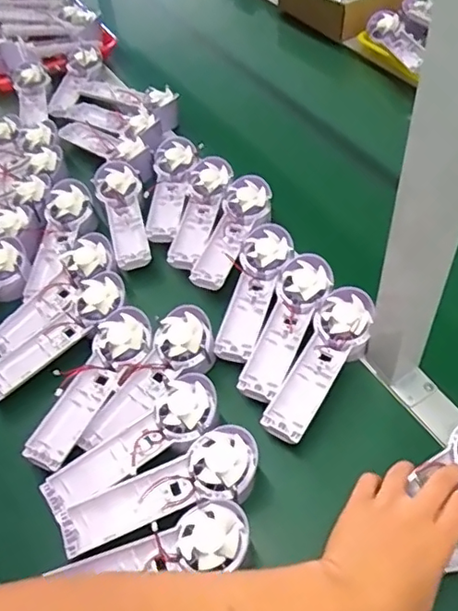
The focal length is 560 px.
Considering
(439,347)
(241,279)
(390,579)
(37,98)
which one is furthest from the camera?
(439,347)

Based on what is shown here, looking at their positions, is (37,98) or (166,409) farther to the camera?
(37,98)

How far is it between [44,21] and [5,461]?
0.835m

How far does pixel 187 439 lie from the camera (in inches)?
20.87

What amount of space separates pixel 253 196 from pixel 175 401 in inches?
11.99

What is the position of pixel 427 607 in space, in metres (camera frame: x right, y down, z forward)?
(0.151, 0.228, 0.426)

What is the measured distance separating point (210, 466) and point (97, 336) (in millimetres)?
192

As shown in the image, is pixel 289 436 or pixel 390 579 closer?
pixel 390 579

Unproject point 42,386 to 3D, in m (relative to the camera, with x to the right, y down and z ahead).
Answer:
(-0.192, 0.083, 0.592)

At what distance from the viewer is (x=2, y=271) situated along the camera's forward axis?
2.184 feet

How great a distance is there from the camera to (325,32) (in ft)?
3.824

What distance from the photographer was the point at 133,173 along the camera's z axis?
2.475ft

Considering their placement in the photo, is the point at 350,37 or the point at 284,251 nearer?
the point at 284,251

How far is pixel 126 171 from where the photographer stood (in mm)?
753

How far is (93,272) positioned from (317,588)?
413 millimetres

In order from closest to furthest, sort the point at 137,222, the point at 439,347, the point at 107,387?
the point at 107,387 → the point at 137,222 → the point at 439,347

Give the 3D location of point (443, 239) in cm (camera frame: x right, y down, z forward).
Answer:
(17.3, -5.3, 44.8)

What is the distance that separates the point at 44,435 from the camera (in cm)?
55.6

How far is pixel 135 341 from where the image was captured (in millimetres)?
588

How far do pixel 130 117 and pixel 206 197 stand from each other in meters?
0.213

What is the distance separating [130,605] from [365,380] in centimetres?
32.9

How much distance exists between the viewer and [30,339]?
0.622m

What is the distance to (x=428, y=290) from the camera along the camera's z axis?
0.492 m
